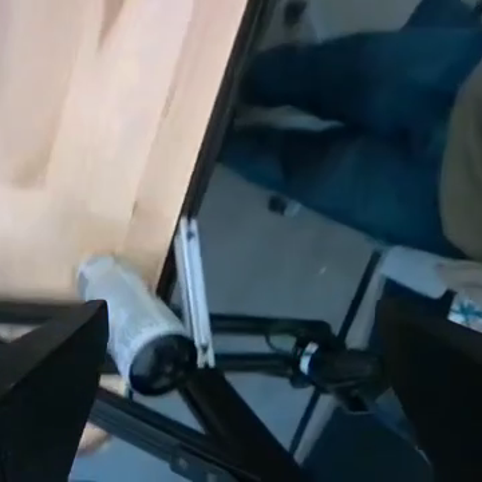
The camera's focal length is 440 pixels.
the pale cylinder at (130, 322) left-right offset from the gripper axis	left: 67 mm
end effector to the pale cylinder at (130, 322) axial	189 mm
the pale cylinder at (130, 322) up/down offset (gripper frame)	down: 110 mm
